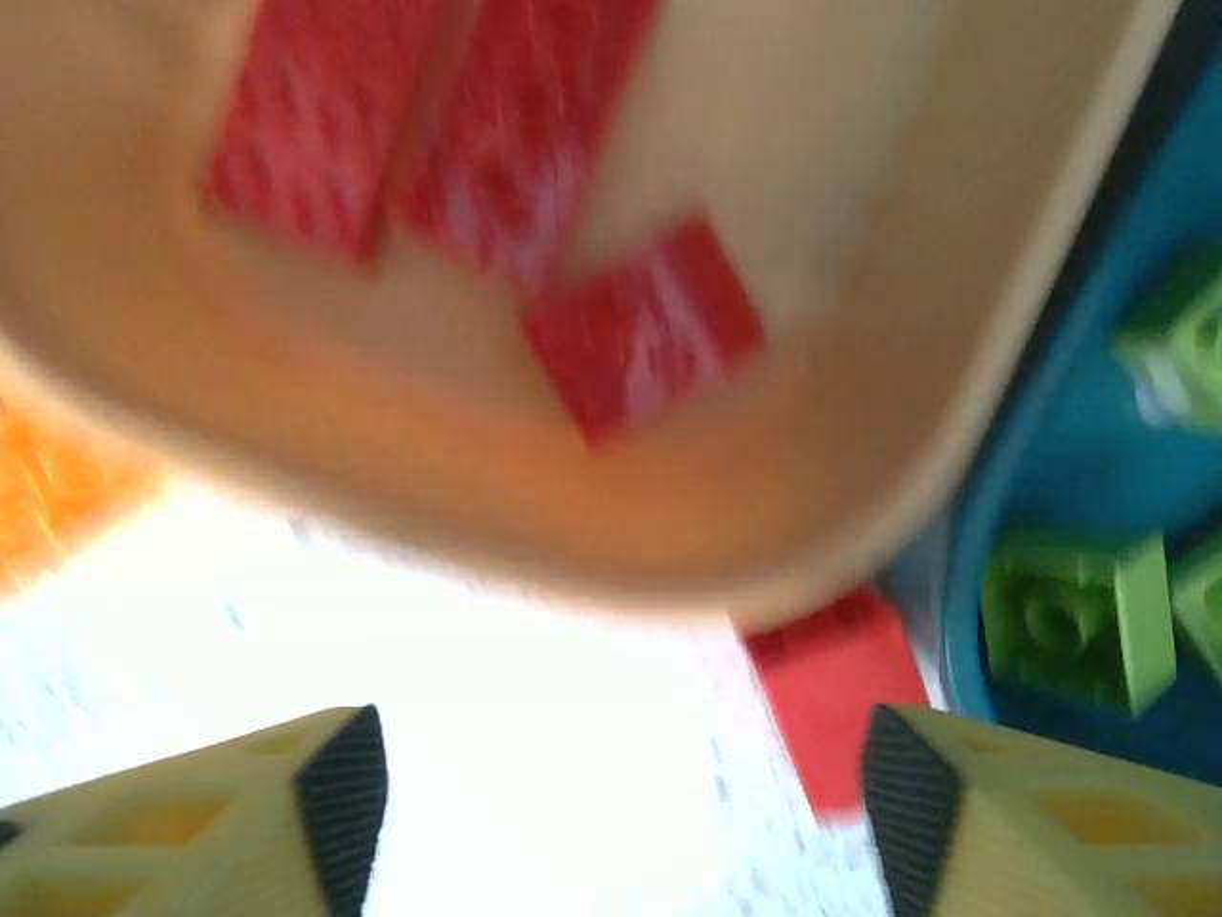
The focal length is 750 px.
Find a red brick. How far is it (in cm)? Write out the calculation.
Position in the image: (837, 692)
Edges: (782, 735), (921, 676)
Size in the image = √((921 − 782)² + (735 − 676)²) = 151 px
True size ≈ 3.3 cm
Depth = focal length × true size ÷ size in the image = 750 × 3.3 ÷ 151 = 16.4 cm
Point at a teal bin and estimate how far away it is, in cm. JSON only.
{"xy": [1068, 432], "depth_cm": 17.8}
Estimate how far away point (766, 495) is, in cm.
14.5
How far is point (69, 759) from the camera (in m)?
0.182
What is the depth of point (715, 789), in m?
0.192
